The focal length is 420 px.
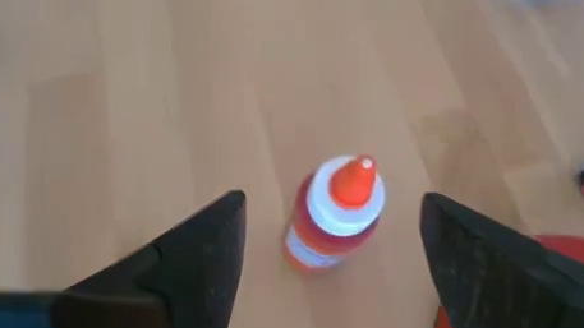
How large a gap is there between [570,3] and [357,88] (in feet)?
0.68

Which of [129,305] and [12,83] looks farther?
[12,83]

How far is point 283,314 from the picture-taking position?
8.72 inches

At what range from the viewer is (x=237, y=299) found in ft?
0.73

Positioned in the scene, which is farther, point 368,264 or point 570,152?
point 570,152

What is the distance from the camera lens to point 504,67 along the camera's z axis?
29.8cm

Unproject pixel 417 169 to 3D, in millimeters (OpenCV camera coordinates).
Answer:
(79, 3, 261)

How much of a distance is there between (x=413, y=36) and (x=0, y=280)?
298 mm

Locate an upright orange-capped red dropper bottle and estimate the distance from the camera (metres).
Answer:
(332, 216), 0.152 metres

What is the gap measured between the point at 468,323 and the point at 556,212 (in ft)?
0.71

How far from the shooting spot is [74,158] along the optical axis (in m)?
0.24

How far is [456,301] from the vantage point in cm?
8.8

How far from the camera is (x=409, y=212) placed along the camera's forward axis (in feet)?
0.82

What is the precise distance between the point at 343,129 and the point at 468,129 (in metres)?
0.09

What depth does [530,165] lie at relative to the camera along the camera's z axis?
26.9 cm

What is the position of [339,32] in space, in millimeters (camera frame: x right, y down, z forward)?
(34, -96, 297)

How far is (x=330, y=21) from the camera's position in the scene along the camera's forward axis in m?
0.30

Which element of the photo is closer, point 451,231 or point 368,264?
point 451,231
